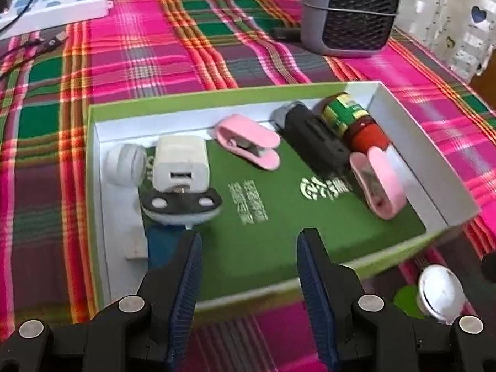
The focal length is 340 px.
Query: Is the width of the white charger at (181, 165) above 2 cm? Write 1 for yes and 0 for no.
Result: 1
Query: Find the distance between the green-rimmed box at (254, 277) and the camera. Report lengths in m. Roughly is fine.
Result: 0.18
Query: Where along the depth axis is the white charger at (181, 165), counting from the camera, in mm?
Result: 193
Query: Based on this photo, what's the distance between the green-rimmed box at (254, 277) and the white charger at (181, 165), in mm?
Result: 76
